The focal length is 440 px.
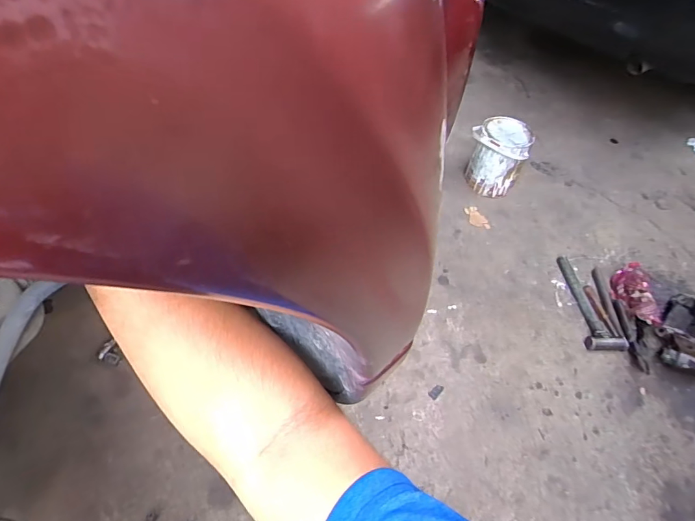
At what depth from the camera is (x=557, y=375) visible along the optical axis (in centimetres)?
100.2

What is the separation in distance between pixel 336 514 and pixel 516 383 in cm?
85.1

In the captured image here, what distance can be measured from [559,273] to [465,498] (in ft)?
2.155

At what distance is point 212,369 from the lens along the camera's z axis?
30.3 centimetres

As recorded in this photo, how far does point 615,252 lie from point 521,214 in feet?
0.881

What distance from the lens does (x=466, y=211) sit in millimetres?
1339

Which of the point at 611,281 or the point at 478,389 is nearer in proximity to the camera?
the point at 478,389

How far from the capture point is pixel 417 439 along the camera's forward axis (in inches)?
35.93

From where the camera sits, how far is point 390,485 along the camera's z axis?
0.268 metres

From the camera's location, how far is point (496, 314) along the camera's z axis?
3.682 ft

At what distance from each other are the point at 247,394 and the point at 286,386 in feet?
0.089

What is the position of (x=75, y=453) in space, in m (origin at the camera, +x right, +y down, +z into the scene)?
(-0.523, 0.372, 0.852)

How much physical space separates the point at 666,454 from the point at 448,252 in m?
0.649

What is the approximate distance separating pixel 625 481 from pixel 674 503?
0.275 feet

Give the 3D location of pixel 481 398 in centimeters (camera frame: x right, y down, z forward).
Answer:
(29.5, 30.3, 97.2)

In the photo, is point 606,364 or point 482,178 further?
point 482,178

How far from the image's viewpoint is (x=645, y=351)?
1029mm

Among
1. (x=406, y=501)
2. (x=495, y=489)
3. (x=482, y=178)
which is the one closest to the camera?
(x=406, y=501)

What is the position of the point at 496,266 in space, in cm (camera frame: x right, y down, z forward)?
(40.8, 1.5, 121.0)

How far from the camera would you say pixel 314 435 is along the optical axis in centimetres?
29.5

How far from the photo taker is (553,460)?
89.4 centimetres

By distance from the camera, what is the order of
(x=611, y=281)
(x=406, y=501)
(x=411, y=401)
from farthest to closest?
(x=611, y=281)
(x=411, y=401)
(x=406, y=501)

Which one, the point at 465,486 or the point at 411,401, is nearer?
the point at 465,486
